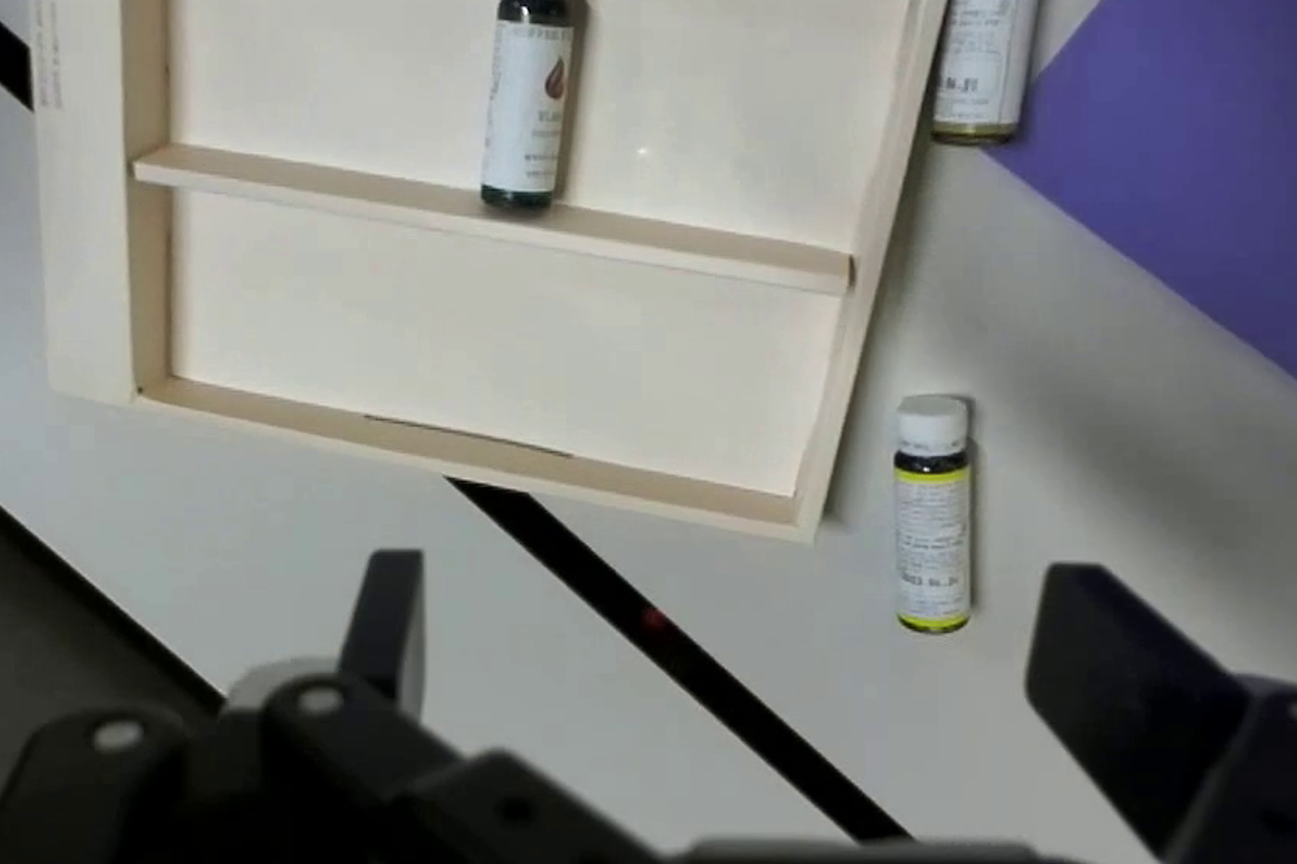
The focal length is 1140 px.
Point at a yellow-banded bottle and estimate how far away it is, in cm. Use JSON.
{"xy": [934, 540], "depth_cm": 37.4}
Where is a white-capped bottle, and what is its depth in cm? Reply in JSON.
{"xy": [528, 98], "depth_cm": 35.2}
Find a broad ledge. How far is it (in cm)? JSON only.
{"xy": [81, 214], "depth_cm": 40.1}
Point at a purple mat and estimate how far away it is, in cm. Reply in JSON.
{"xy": [1291, 183], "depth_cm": 33.2}
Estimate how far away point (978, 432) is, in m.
0.381
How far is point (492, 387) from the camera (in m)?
0.413
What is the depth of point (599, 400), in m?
0.406
